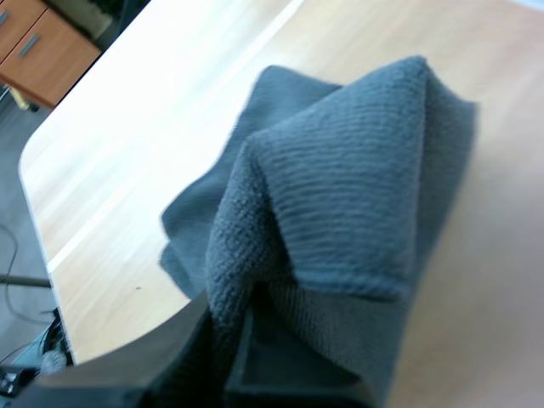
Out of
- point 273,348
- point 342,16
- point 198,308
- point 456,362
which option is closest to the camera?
point 273,348

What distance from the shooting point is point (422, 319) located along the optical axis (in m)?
0.19

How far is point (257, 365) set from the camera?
0.199 ft

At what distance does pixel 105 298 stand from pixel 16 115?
247.3 cm

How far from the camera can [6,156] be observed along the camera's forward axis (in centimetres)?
200.7

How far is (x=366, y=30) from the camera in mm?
272

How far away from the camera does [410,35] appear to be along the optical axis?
0.25 meters

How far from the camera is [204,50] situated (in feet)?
1.17

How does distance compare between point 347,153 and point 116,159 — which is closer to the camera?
point 347,153

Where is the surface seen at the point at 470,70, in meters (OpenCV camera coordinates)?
(0.133, -0.094, 0.224)

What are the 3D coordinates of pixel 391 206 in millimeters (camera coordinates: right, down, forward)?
(36, 0, 103)

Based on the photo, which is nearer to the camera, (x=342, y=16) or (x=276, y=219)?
(x=276, y=219)

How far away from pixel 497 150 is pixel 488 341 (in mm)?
112

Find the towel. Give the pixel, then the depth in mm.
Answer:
[340,221], 103 mm

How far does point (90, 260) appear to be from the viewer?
0.33m

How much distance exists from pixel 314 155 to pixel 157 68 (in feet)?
1.15

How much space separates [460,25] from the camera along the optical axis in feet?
0.78

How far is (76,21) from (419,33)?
2362 millimetres
